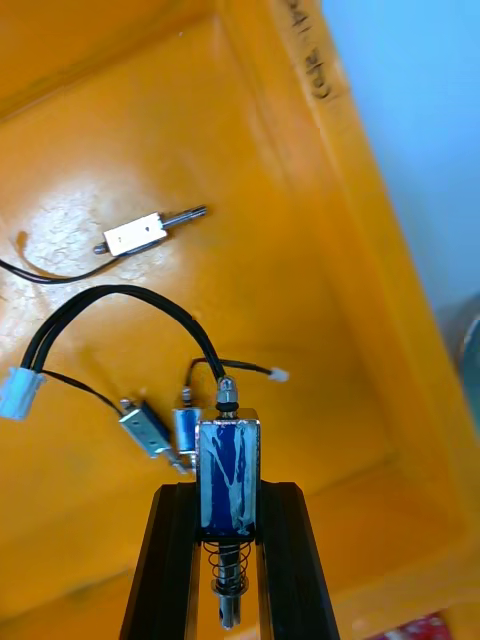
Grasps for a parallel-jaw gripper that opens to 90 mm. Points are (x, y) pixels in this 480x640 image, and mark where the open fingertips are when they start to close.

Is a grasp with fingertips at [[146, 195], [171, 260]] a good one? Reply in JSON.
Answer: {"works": true}

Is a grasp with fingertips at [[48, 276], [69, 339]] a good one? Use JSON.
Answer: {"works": false, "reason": "misses"}

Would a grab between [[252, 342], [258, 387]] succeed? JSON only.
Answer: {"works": true}

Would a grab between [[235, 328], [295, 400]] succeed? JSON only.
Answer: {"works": true}

